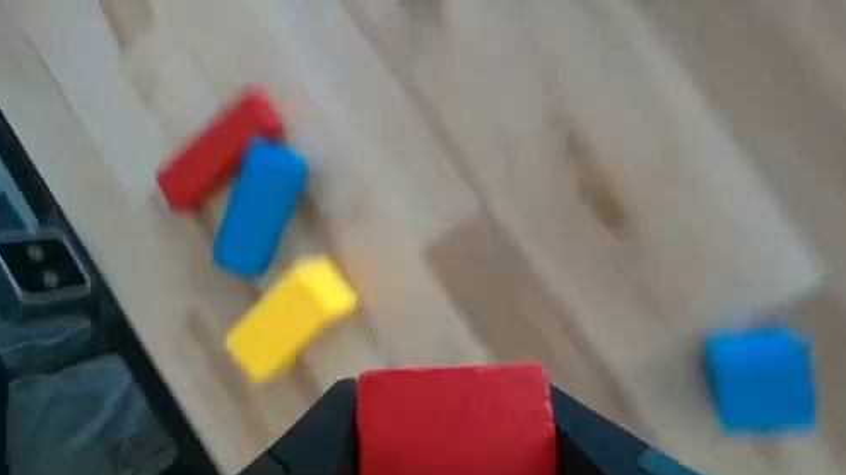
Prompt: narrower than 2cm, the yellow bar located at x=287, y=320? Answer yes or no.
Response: no

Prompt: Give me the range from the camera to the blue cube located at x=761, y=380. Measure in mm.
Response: 198

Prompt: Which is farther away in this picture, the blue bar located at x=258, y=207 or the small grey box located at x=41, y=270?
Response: small grey box

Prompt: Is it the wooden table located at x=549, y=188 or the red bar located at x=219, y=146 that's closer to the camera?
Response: wooden table

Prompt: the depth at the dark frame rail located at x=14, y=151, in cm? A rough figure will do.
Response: 35

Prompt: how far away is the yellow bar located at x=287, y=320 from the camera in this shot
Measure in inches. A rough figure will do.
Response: 10

